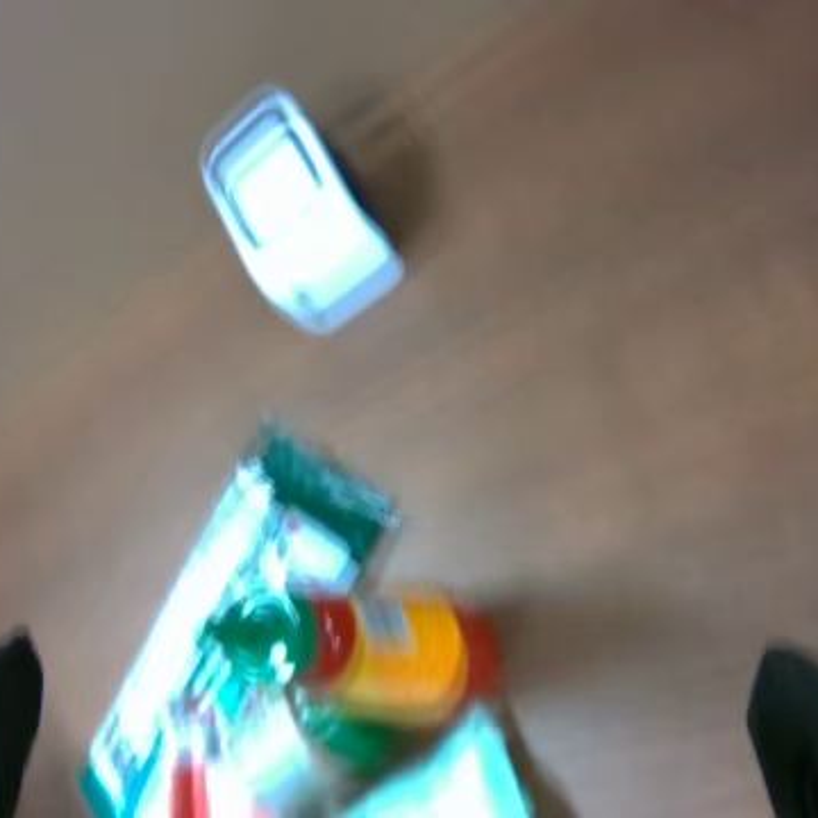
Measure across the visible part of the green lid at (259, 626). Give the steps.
Physical span ≈ 3.3 cm
Edges: (259, 594), (259, 678)
Span in the image = 678 - 594 = 84 px
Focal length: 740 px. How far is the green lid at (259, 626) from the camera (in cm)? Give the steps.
Distance = focal length * physical span / span in the image = 740 * 3.3 / 84 = 29.1 cm
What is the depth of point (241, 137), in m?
0.530
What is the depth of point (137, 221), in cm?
61.9
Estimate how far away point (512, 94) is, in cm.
50.2
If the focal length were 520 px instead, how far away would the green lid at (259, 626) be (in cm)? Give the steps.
Distance = focal length * physical span / span in the image = 520 * 3.3 / 84 = 20.4 cm
